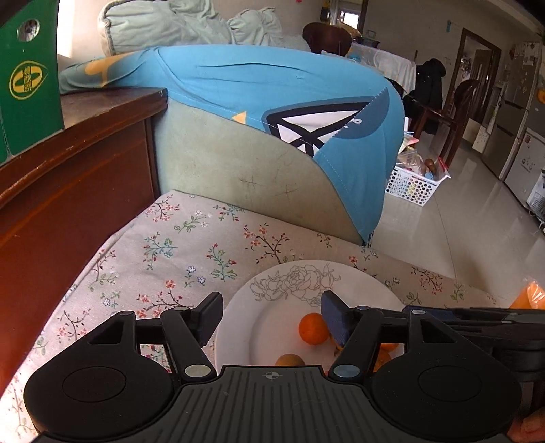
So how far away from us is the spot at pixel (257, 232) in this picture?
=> 0.319 metres
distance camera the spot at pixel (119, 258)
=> 0.263 metres
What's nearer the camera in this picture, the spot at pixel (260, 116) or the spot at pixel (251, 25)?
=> The spot at pixel (260, 116)
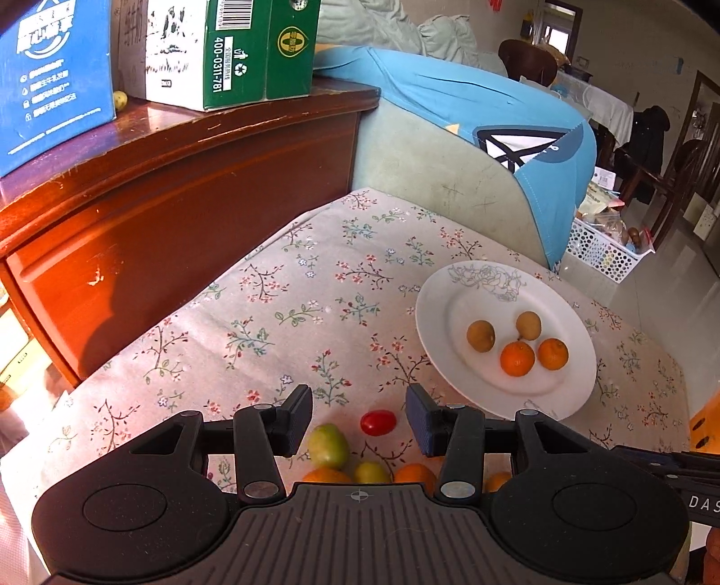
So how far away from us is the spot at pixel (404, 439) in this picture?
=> 0.237 metres
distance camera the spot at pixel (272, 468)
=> 0.069 metres
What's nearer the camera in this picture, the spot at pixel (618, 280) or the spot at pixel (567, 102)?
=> The spot at pixel (618, 280)
